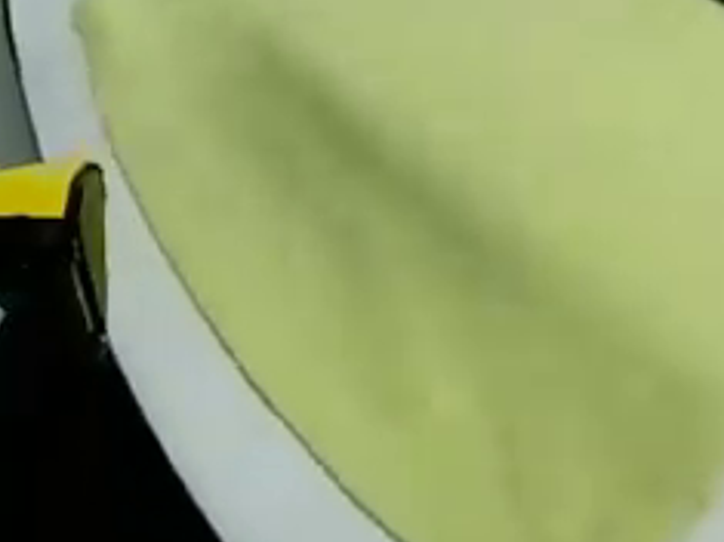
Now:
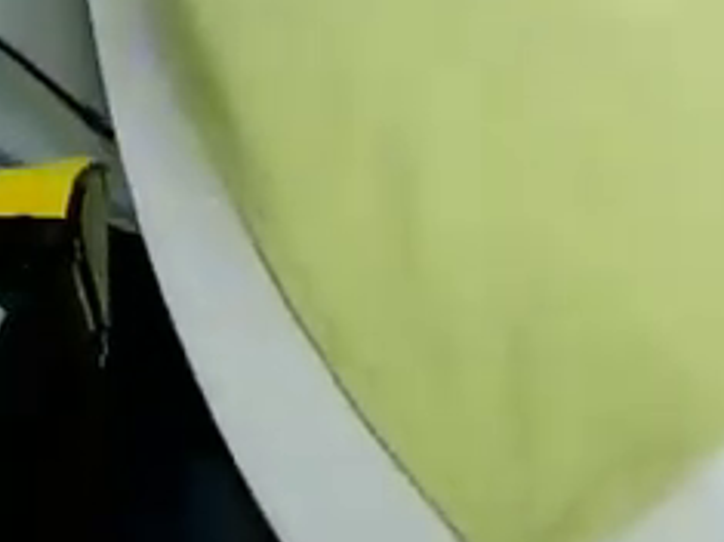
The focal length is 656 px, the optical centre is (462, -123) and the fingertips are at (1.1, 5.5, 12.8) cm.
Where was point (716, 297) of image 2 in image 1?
[698, 320]
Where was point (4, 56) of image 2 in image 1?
out of view
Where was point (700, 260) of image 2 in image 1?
[674, 287]
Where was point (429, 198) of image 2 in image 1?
[391, 266]
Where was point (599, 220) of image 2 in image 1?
[564, 262]
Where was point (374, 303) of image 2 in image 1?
[351, 377]
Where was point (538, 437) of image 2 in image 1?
[540, 482]
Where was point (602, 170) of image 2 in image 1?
[559, 215]
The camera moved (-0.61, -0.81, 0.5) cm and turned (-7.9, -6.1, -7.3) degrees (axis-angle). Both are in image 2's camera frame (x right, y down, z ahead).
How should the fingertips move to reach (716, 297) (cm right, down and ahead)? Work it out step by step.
Match in image 1: (698, 320)
Lens distortion: too large to triangulate
Estimated depth: about 15.4 cm
Right of the camera: about 7.5 cm
Down from the camera: about 12.4 cm
Offset = (right, down, depth) - fingertips = (7.5, 12.4, 15.4) - (1.1, 5.5, 12.8) = (6.4, 6.9, 2.6) cm
Between the fingers? no
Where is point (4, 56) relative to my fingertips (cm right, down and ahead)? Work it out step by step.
Match in image 1: out of view, so can't triangulate
Estimated depth: about 21.2 cm
Right of the camera: about -18.6 cm
Down from the camera: about 7.3 cm
Offset = (right, down, depth) - fingertips = (-18.6, 7.3, 21.2) - (1.1, 5.5, 12.8) = (-19.7, 1.8, 8.4) cm
Between the fingers? no
